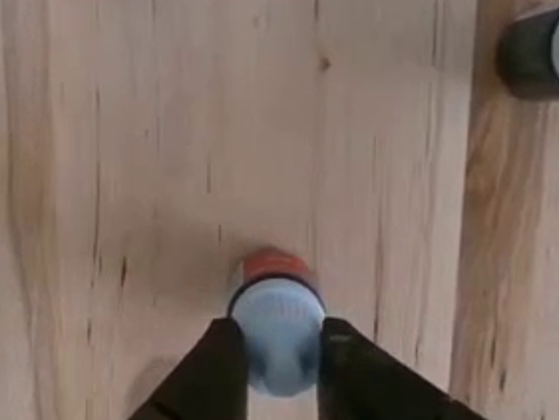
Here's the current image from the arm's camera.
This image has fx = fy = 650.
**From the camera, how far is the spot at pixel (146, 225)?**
13.9 cm

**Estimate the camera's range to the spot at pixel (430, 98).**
13.8 cm

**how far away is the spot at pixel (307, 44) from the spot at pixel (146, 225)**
5.1 cm

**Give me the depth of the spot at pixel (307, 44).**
13.5 cm

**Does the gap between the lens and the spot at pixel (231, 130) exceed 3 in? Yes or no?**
Yes

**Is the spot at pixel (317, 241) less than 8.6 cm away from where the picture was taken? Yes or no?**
No

